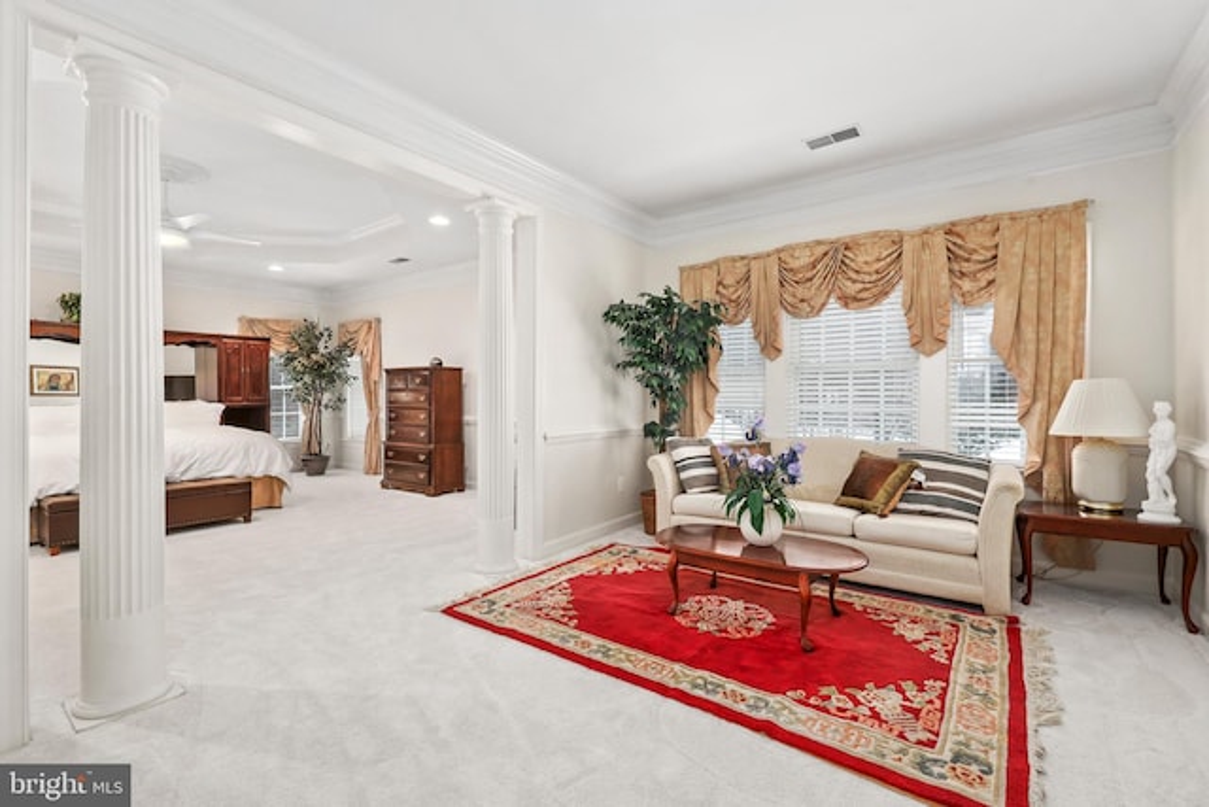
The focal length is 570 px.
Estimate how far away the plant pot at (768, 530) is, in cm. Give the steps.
Endpoints: (738, 526), (784, 526)
Actual size ≈ 25.5 cm
Size in pixels = 784 - 738 = 46 px
Distance from the camera = focal length * actual size / size in pixels = 570 * 25.5 / 46 = 316.0 cm
